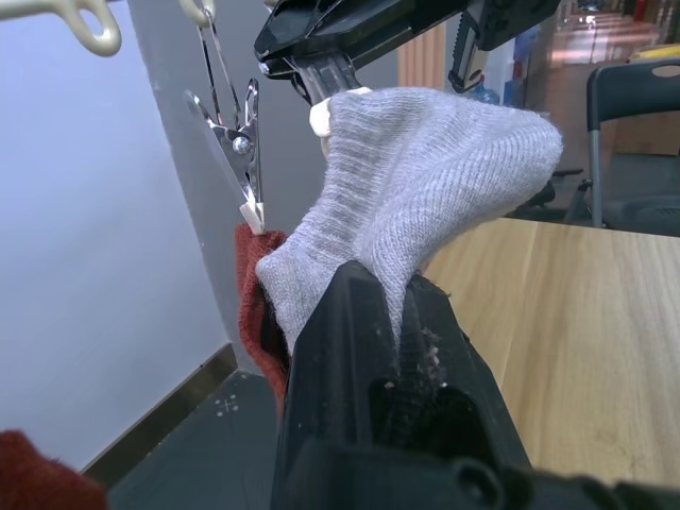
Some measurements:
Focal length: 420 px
<question>What's the range from the camera to the grey sock located at x=425, y=171?</question>
<answer>approx. 95 mm</answer>
<question>From the camera's viewpoint, is the spot at x=371, y=142 closer in than the spot at x=437, y=217? (yes/no)</question>
<answer>no</answer>
<question>Measured from the camera, is the spot at x=273, y=323 farther than the spot at x=632, y=471? (yes/no)</question>
<answer>no</answer>
<question>What is the distance between the camera and the spot at x=302, y=300?</question>
<answer>approx. 104 mm</answer>
<question>Estimate the real-world distance between the grey sock located at x=425, y=171 and the spot at x=302, y=300.</question>
<answer>approx. 43 mm</answer>
<question>Between the spot at x=558, y=275 and the spot at x=615, y=335, which is at greater depth?</question>
<answer>the spot at x=558, y=275</answer>
